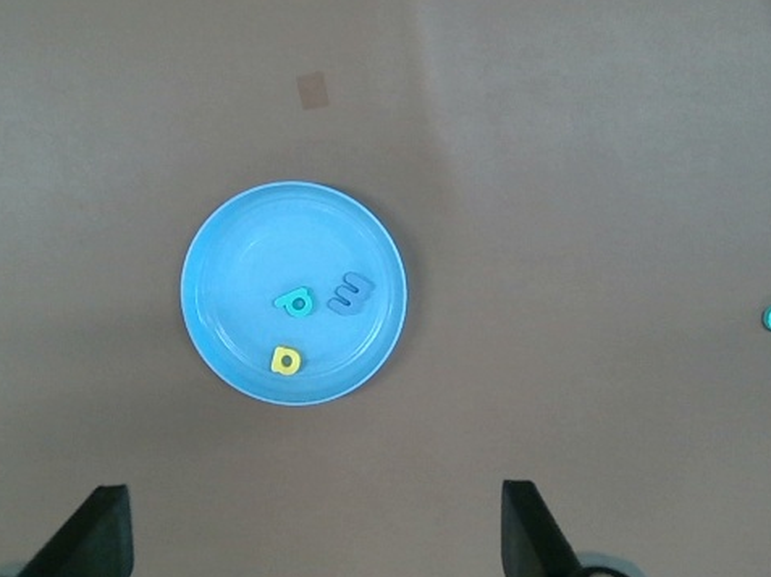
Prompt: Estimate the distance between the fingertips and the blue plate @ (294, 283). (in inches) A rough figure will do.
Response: About 16 inches.

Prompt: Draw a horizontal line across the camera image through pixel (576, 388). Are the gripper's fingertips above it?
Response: No.

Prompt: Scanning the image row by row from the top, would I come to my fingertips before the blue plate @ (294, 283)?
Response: No.

